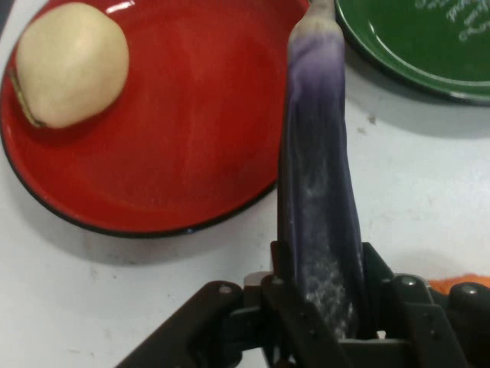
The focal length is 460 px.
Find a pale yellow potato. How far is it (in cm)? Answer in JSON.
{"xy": [71, 63], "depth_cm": 31.1}
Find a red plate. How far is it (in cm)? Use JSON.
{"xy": [192, 130], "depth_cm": 35.1}
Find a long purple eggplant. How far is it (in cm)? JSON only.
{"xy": [318, 176], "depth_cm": 17.2}
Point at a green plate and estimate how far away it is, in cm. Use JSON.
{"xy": [429, 46], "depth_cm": 35.2}
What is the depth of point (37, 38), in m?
0.32
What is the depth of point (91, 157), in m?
0.35
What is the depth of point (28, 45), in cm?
32.0
